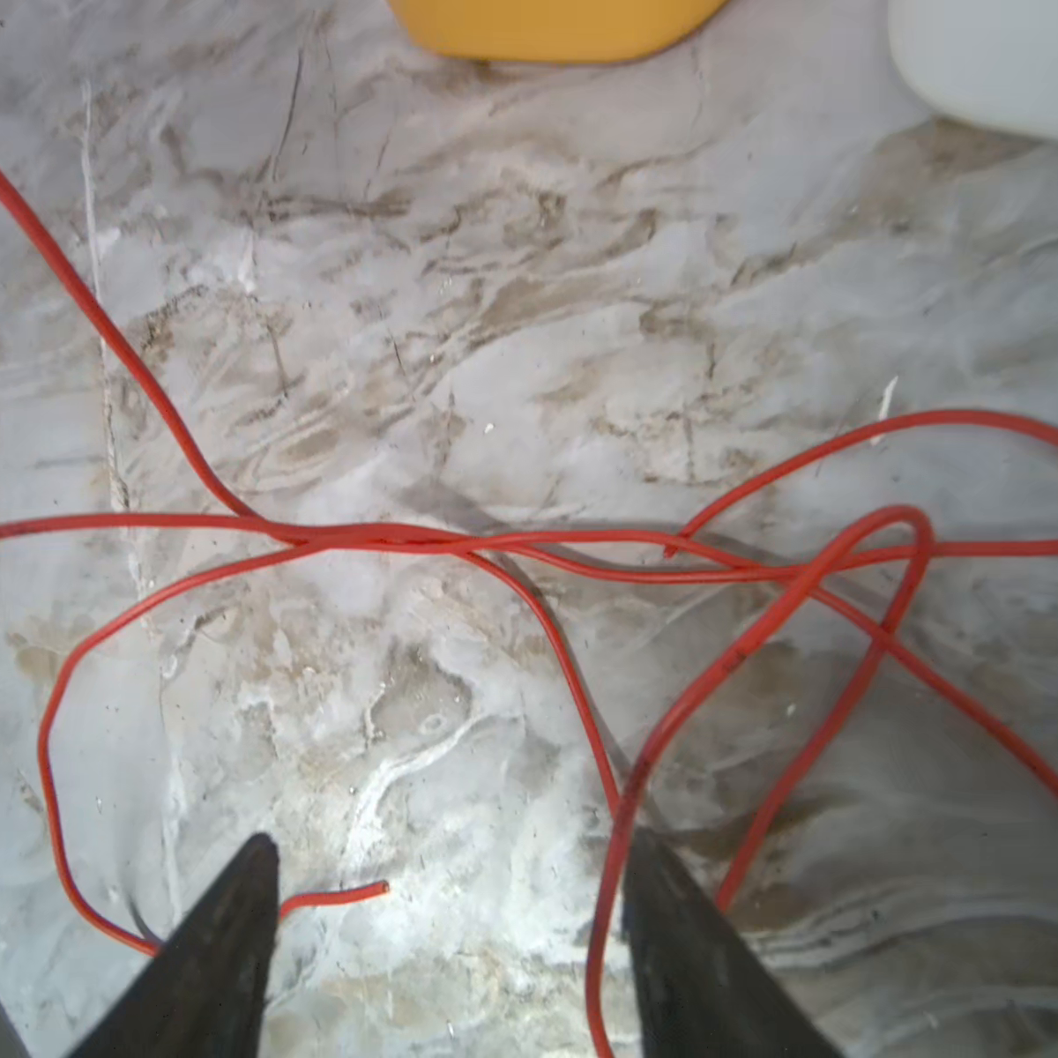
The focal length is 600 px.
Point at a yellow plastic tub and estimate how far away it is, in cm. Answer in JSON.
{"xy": [637, 34], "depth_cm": 19.6}
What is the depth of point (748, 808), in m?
0.147
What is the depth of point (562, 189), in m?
0.211
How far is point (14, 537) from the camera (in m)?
0.291
